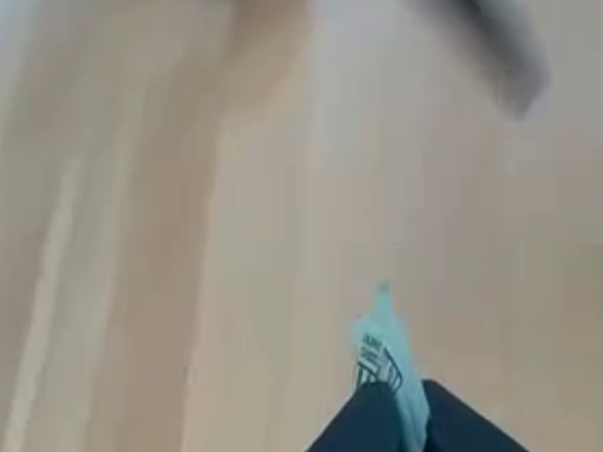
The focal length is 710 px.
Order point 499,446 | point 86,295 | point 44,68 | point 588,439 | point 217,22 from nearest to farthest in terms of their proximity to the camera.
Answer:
point 499,446 → point 588,439 → point 86,295 → point 217,22 → point 44,68

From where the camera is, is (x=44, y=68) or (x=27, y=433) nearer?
(x=27, y=433)

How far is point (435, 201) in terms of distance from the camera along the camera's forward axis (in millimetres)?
312

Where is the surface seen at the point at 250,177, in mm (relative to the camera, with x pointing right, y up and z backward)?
(-25, 23, -353)

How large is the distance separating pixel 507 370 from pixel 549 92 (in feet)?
0.429

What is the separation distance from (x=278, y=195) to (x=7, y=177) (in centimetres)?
17.1

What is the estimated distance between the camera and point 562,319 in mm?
269

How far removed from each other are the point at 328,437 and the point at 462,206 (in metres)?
0.236

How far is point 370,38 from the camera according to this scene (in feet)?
1.217

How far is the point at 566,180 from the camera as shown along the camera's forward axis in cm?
29.7

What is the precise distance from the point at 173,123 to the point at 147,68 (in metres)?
0.048

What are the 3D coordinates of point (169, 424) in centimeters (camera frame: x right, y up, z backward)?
(-5.7, -8.7, -30.2)

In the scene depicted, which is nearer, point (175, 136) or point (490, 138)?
point (490, 138)

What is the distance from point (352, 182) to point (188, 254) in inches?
3.37

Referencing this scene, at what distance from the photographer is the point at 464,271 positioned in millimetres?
292

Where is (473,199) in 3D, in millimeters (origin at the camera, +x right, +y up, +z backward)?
(74, 11, -307)

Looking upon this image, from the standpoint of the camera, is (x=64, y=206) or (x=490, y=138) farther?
(x=64, y=206)

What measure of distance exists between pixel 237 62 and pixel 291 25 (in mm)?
36

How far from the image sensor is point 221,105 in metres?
0.382

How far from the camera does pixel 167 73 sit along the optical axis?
0.408 meters

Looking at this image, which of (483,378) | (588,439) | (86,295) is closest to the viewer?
(588,439)

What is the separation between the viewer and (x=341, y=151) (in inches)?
13.47

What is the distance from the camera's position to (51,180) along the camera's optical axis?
15.63 inches
